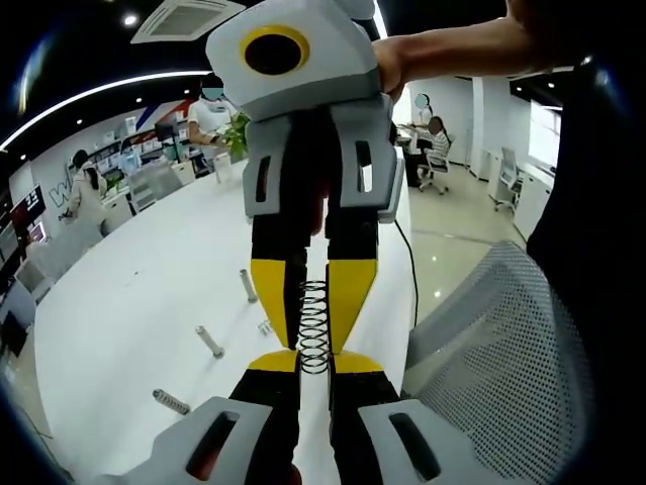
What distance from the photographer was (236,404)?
0.162 ft

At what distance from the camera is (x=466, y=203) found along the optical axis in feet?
8.42

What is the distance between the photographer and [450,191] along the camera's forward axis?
2.97 meters

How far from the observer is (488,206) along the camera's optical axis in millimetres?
2503

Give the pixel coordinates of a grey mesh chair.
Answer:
[504, 343]

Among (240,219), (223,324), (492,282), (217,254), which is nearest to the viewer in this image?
(492,282)

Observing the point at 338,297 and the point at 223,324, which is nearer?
the point at 338,297

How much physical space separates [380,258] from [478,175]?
4612mm

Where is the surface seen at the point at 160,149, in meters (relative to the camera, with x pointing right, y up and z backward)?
(-3.830, 2.289, -3.625)

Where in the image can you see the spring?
(314, 323)

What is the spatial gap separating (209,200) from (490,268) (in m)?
0.87

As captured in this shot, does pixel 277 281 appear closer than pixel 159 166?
Yes

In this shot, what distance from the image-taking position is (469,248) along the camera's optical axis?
5.581ft

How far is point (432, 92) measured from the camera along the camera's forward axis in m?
3.73

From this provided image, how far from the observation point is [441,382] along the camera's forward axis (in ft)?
0.63

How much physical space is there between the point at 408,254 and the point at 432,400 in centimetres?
26.4

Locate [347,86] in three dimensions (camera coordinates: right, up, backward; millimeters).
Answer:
(12, 74, -81)

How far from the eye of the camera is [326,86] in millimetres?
81

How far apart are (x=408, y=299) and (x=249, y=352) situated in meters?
0.24
